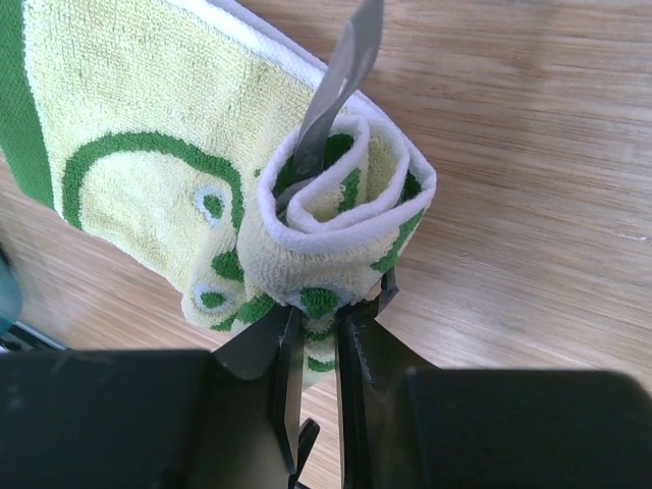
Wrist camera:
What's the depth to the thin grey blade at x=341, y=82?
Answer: 11.1 centimetres.
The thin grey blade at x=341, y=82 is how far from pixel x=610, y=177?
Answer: 7.4 centimetres.
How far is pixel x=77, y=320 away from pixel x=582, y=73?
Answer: 38.9 centimetres.
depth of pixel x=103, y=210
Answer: 18.1 centimetres.
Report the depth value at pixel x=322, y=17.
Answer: 11.2 centimetres.
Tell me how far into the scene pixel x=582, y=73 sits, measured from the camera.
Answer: 9.1 centimetres.
